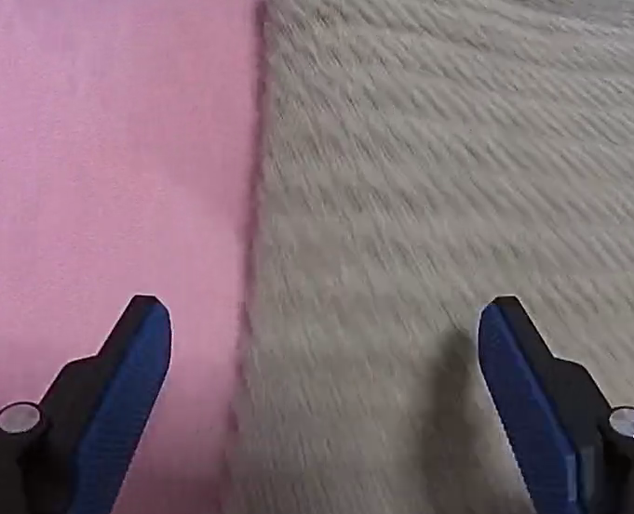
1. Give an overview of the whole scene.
Two gripper fingers, black with blue inner pads, reach in from the lower left and lower right corners. Below them, a smooth pink material covers the left side and a textured beige-grey fabric covers the right. No separate small object is visible between the fingers.
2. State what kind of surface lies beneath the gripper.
The gripper is above a surface that is part smooth pink material and part textured fabric in a beige-grey tone.
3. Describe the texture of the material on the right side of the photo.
It has a ribbed, woven-looking texture with rows of short slanted ridges.
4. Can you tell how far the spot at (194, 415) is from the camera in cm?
13.4
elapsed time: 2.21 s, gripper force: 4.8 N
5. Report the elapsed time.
2.21 s
